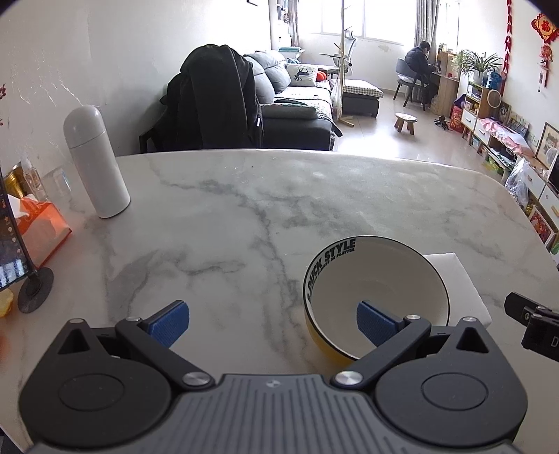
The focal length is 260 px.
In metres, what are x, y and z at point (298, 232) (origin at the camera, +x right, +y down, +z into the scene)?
(0.031, -0.010, 0.319)

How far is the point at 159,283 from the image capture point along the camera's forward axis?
10.61 inches

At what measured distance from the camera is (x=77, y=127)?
0.26 metres

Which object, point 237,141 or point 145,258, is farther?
point 237,141

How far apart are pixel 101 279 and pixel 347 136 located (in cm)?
251.4

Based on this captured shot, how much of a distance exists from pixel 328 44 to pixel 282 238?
15.603 feet

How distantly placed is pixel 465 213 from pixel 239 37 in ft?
8.28

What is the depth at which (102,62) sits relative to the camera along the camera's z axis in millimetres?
635

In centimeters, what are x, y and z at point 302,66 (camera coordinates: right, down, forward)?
(35.3, -210.1, 262.7)

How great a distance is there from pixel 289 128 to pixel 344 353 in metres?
1.12

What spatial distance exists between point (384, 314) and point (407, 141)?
279.8 cm

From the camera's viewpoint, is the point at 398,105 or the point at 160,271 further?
the point at 398,105

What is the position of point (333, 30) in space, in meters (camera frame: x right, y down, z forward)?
(1.067, -3.681, 3.346)

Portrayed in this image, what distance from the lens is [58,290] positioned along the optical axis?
259 millimetres

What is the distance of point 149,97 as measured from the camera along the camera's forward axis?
38.61 inches

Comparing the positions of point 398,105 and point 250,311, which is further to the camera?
point 398,105

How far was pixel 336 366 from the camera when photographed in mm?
198

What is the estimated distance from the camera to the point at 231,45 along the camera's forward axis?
1772 millimetres

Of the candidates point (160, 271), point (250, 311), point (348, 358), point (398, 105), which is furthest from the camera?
point (398, 105)

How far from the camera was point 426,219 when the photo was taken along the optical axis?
326mm

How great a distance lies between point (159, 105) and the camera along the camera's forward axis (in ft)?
3.53

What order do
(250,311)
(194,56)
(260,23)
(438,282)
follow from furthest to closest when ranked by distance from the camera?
1. (260,23)
2. (194,56)
3. (250,311)
4. (438,282)

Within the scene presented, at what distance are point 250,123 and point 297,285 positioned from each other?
80.0cm
